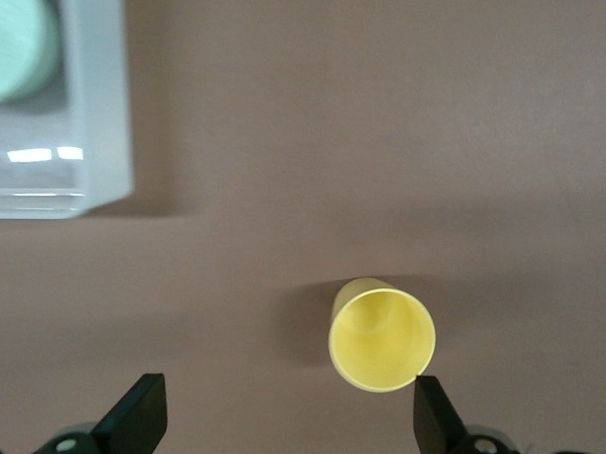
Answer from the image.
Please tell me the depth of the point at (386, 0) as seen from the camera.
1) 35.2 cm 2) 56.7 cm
1) 35.2 cm
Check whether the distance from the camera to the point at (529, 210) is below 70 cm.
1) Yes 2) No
1) Yes
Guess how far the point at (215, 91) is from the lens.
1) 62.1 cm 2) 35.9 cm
2) 35.9 cm
